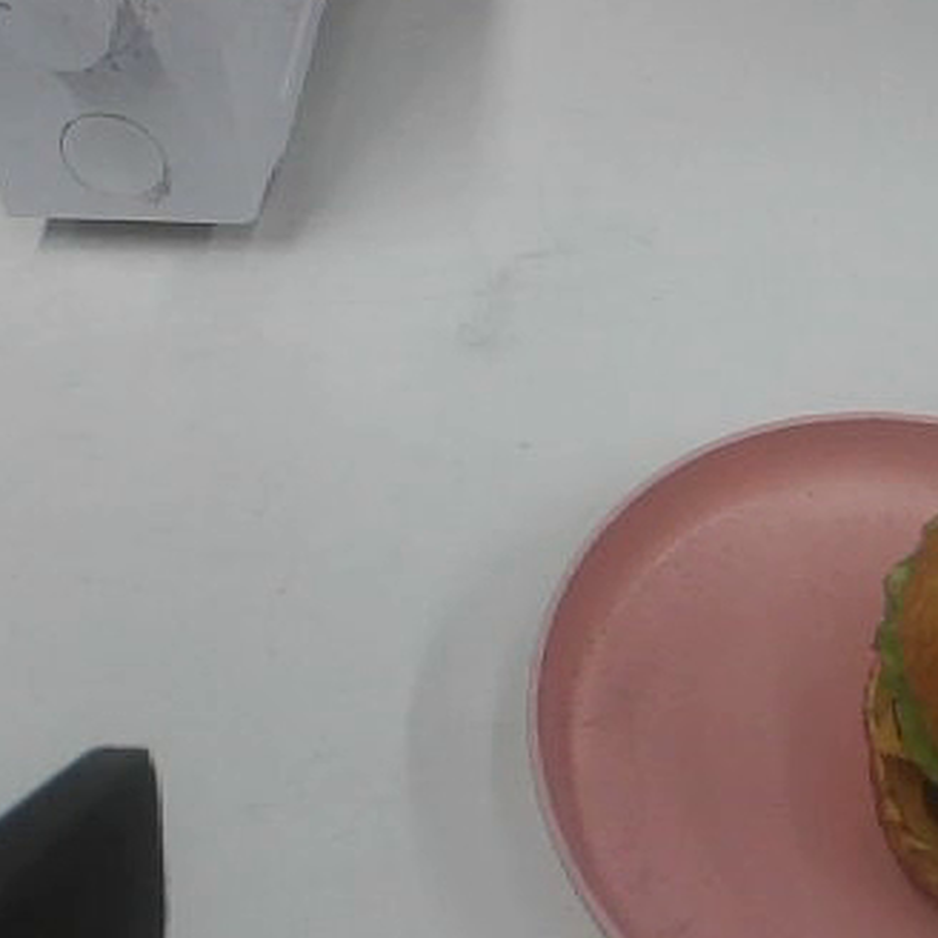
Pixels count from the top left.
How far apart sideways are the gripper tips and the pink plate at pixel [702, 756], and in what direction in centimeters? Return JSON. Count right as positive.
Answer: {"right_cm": 3.6}
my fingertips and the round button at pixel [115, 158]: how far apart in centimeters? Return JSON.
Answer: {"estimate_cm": 43.3}
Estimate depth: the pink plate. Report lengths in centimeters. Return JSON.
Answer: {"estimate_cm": 38.2}
